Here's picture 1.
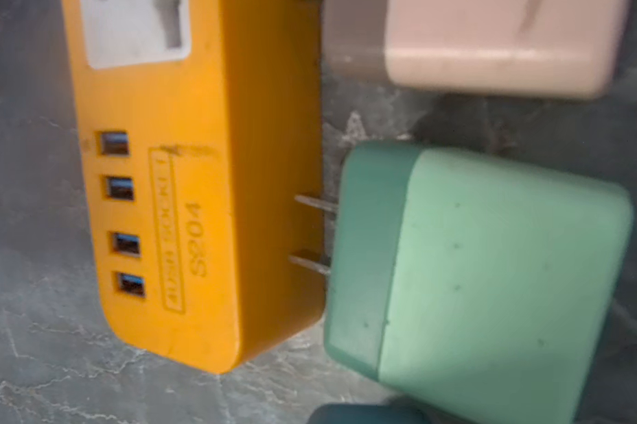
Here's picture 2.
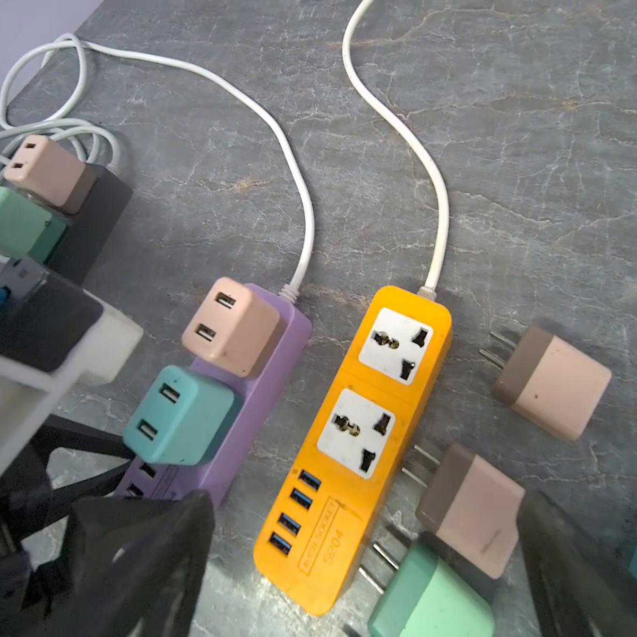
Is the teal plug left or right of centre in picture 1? right
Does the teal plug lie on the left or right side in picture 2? left
